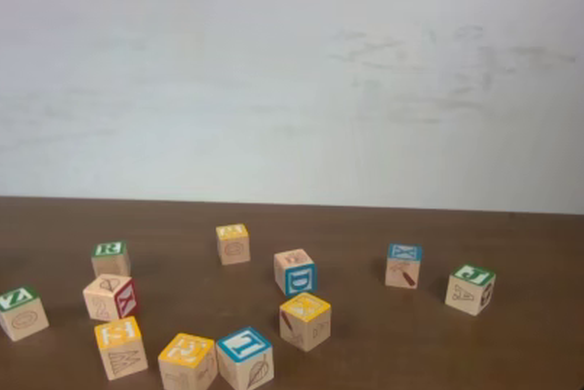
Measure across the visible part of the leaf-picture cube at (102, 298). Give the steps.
Real size ≈ 4.2 cm
Endpoints: (85, 303), (133, 291)
Size in the image = sqrt((133 - 85)^2 + (303 - 291)^2) = 49 px
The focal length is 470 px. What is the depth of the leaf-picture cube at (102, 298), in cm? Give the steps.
Depth = focal length * real size / size in the image = 470 * 4.2 / 49 = 40.3 cm
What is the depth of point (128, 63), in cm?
57.6
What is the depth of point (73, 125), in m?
0.623
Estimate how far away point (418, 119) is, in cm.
57.3
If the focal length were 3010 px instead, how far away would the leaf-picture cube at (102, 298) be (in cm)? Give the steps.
Depth = focal length * real size / size in the image = 3010 * 4.2 / 49 = 258.0 cm
